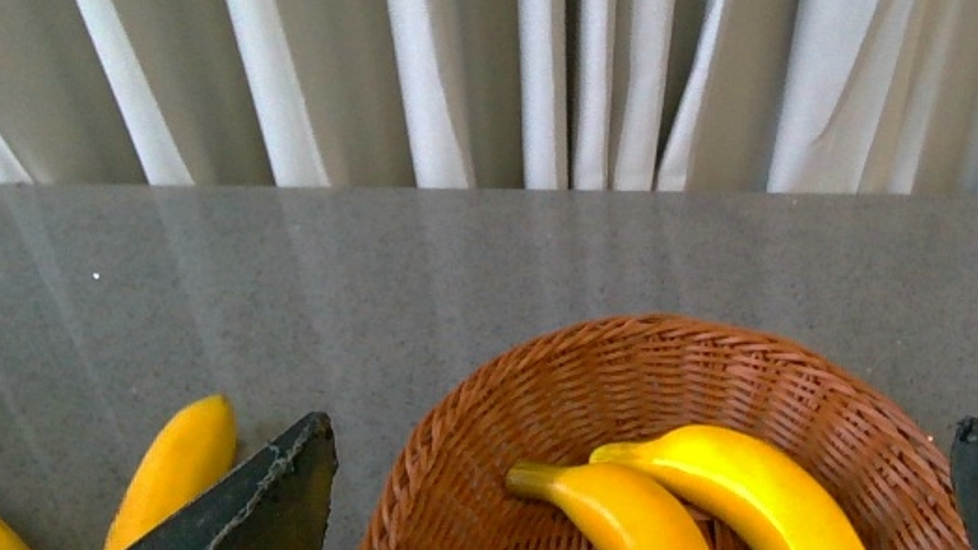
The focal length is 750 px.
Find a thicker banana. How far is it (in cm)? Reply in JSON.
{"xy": [193, 449], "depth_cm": 36.8}
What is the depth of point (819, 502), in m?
0.309
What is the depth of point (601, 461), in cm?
35.1
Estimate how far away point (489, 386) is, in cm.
35.8
